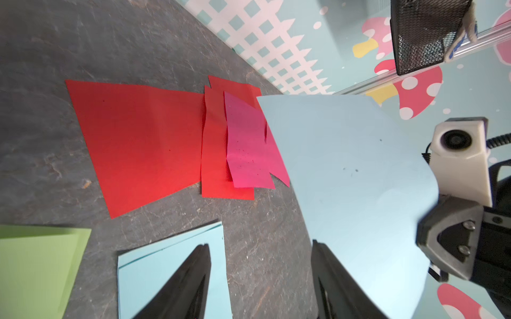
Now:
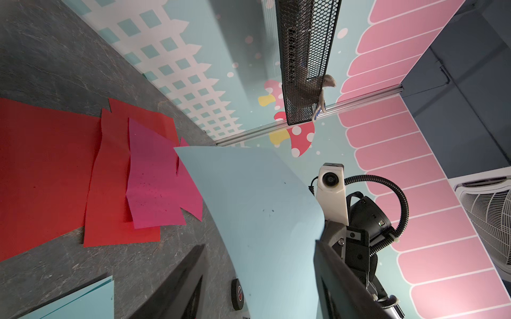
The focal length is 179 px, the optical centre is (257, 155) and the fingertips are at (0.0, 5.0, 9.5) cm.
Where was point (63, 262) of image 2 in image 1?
[191, 206]
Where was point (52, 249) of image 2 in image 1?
[184, 195]
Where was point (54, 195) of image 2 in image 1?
[181, 157]
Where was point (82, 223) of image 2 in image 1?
[199, 179]
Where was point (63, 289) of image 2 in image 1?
[192, 224]
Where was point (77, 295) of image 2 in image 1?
[201, 230]
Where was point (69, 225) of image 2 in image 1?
[192, 179]
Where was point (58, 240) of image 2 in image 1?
[186, 190]
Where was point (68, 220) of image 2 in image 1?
[191, 176]
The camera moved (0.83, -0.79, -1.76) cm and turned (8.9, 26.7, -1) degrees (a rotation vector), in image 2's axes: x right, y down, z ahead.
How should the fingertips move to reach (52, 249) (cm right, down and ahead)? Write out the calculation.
Same point in image 1: (184, 195)
Lens distortion: small, but non-square pixels can throw off triangulation
Depth ≈ 19.9 cm
Right of the camera ≈ -23.0 cm
Down from the camera ≈ 9.9 cm
Offset = (right, down, depth) - fingertips = (-23.0, 9.9, 19.9) - (0.0, 5.0, 9.5) = (-23.0, 4.9, 10.4) cm
Between the fingers? no
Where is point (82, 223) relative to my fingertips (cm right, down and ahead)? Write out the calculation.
Same point in image 1: (199, 179)
Lens distortion: small
Without the rotation = (199, 179) rotated by (-8.9, -26.7, 1) degrees = (73, 220)
Disparity in x = 73 - 82 = -9 px, too small to triangulate
Depth ≈ 23.2 cm
Right of the camera ≈ -22.9 cm
Down from the camera ≈ 8.4 cm
Offset = (right, down, depth) - fingertips = (-22.9, 8.4, 23.2) - (0.0, 5.0, 9.5) = (-22.9, 3.4, 13.7) cm
Between the fingers? no
